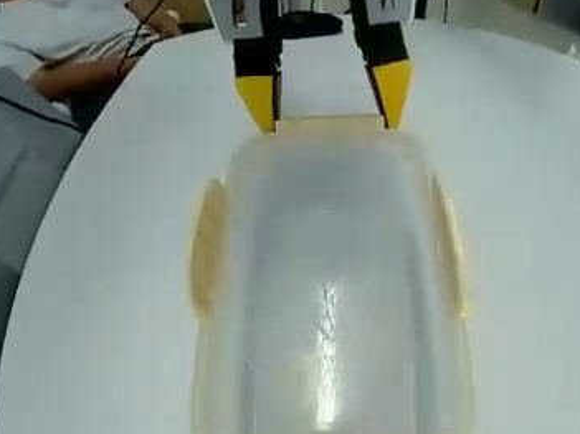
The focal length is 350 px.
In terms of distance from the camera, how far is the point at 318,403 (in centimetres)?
16.8

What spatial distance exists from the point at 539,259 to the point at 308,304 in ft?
0.588

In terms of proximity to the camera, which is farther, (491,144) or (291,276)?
(491,144)

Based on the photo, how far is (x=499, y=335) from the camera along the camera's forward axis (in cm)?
18.3

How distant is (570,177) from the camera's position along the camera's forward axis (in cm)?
26.7

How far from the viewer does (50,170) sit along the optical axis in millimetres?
350

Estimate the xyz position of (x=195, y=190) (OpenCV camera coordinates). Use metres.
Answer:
(-0.079, -0.025, 0.288)

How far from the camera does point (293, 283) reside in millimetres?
212

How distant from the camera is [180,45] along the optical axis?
0.527 metres

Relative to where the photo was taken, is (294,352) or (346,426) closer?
(346,426)

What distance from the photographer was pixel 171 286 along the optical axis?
0.763 ft

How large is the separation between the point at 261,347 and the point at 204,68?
1.290 feet

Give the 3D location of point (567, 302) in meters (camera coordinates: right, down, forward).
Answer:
(0.201, 0.050, 0.189)

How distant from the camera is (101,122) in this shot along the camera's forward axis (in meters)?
0.401

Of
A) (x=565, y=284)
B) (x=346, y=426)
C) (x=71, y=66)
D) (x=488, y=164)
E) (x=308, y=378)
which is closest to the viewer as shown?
(x=346, y=426)

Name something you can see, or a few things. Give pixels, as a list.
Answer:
- clear plastic food container (328,314)

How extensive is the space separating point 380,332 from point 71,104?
3.020 feet

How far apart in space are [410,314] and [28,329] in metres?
0.304
